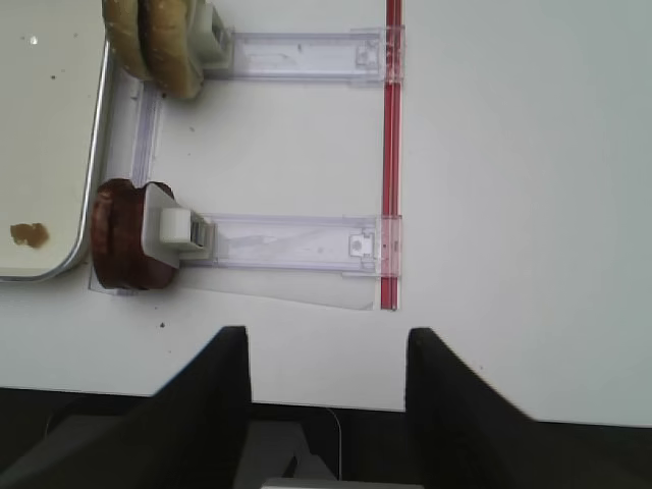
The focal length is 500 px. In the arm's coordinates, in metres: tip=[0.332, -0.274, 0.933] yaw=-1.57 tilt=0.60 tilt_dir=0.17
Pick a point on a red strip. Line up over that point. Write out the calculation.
Red strip: at (390, 199)
Going straight down, the gripper lands at: (360, 349)
Gap right in the image ~ 0.019 m
Gap up in the image ~ 0.093 m
Image right, in the arm's axes = (cos(yaw), sin(yaw)) = (cos(-1.57), sin(-1.57)) = (0.001, -1.000)
Image up, in the arm's axes = (-sin(yaw), cos(yaw)) = (1.000, 0.001)
Move = gap right * image right + gap up * image up = 0.019 * (0.001, -1.000) + 0.093 * (1.000, 0.001) = (0.093, -0.019) m
Target = tip + move = (0.332, -0.274) + (0.093, -0.019) = (0.425, -0.293) m
Length of the move = sqrt(0.093**2 + (-0.019)**2) = 0.095 m
Lined up to begin with (within 0.02 m)? 0.095 >= 0.02, so no
